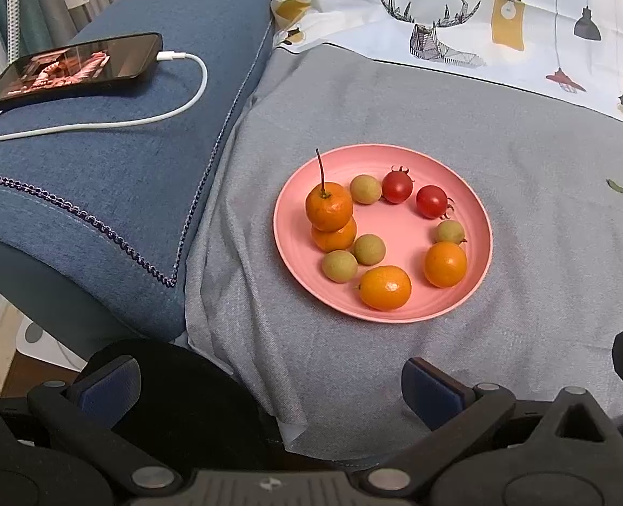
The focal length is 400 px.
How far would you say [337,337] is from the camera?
31.8cm

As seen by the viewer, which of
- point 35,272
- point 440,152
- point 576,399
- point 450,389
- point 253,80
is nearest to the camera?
point 576,399

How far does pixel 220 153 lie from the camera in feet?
1.358

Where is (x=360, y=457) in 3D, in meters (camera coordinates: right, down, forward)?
(0.041, 0.156, 0.279)

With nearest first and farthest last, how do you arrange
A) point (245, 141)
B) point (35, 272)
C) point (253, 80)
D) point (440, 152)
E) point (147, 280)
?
point (35, 272), point (147, 280), point (245, 141), point (440, 152), point (253, 80)

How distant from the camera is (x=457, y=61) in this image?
560mm

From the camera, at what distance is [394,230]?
37.4 centimetres

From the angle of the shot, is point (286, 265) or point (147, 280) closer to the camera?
point (147, 280)

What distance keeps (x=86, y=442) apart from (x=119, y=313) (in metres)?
0.204

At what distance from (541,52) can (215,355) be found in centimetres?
71.3

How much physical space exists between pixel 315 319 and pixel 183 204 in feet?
0.486

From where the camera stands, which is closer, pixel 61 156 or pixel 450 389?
pixel 450 389

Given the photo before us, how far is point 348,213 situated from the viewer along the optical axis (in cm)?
32.7

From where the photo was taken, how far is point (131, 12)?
359 millimetres

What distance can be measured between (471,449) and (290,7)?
27.37 inches

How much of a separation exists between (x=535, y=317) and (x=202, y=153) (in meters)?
0.345

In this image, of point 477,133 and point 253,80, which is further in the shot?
point 253,80

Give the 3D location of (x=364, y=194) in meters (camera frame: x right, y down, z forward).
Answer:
(0.051, -0.056, 0.381)

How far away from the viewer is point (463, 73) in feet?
1.783

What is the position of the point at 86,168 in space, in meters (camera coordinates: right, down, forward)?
(-0.150, -0.058, 0.236)

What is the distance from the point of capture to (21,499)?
1.63 inches

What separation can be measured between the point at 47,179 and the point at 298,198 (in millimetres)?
229

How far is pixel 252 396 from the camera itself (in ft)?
0.988
